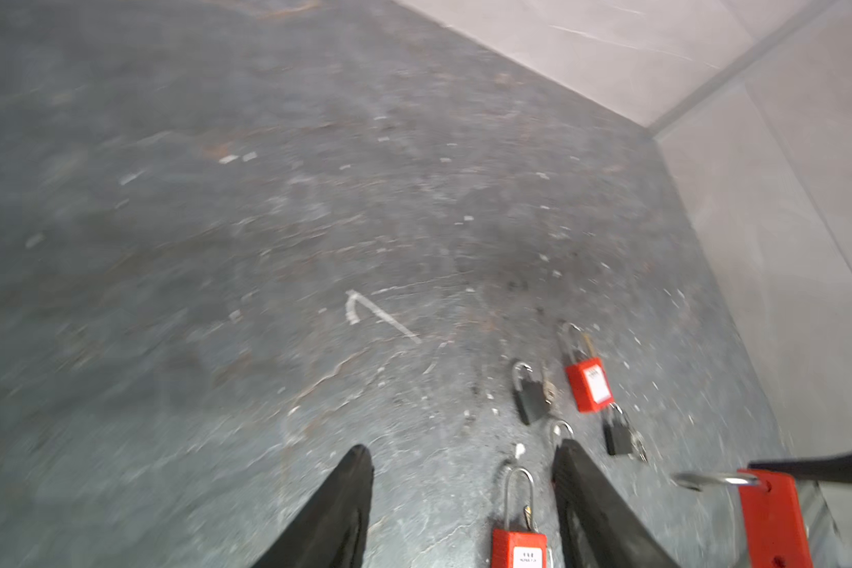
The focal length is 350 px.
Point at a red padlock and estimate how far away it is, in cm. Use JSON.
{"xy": [586, 375], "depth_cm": 36.1}
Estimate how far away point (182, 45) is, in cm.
26.8
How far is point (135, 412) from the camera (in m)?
0.183
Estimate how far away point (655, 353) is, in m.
0.484
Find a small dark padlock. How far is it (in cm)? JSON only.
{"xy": [528, 390], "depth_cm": 32.1}
